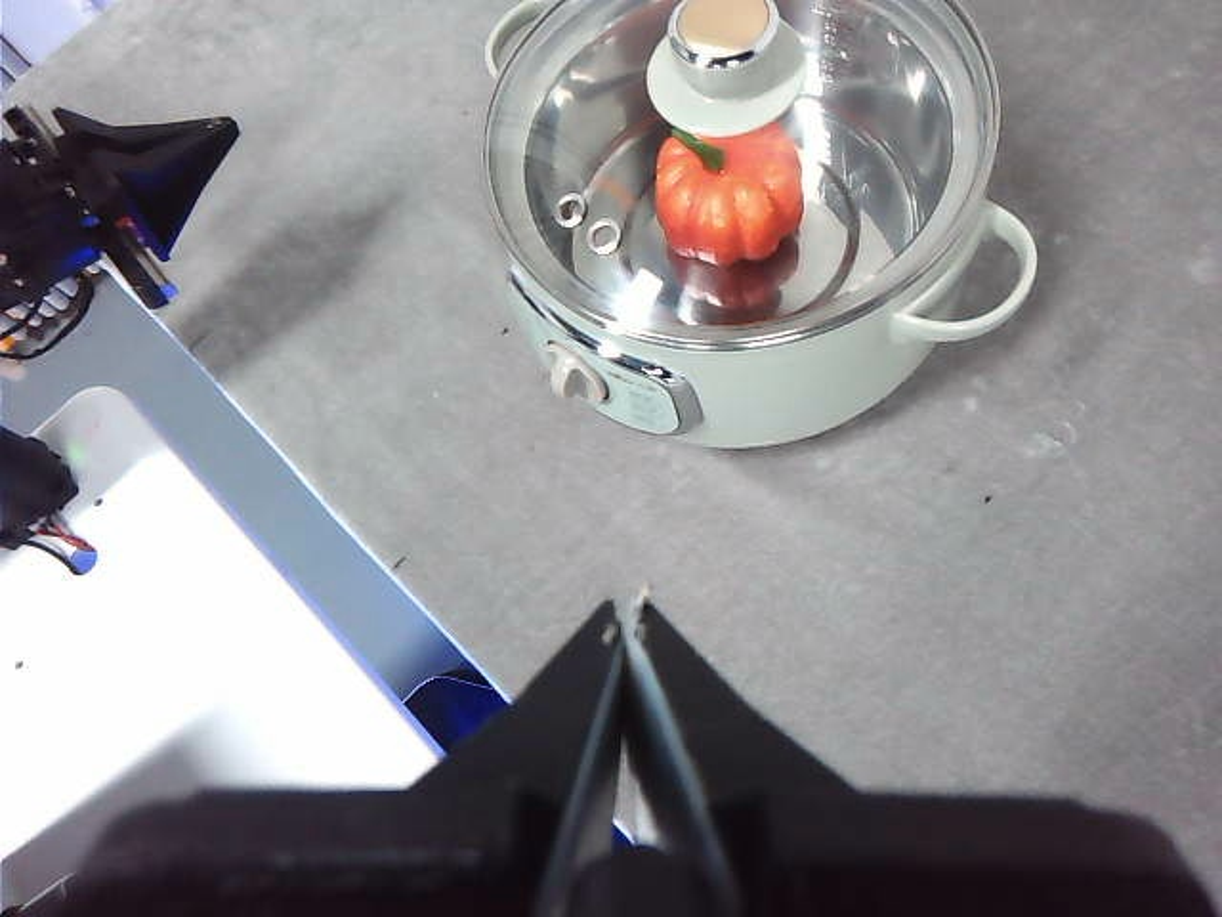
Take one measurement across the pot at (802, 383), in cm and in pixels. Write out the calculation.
Actual size ≈ 24.0 cm
Edge pixels: (497, 225), (1026, 225)
Size in pixels = 1026 − 497 = 529 px
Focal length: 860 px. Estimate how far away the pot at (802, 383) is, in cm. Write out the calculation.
Depth = focal length × actual size / size in pixels = 860 × 24.0 / 529 = 39.0 cm
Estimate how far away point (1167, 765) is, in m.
0.40
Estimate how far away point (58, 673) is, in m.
0.53
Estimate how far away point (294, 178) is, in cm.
61.6
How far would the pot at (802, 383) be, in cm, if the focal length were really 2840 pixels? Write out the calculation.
Depth = focal length × actual size / size in pixels = 2840 × 24.0 / 529 = 128.8 cm
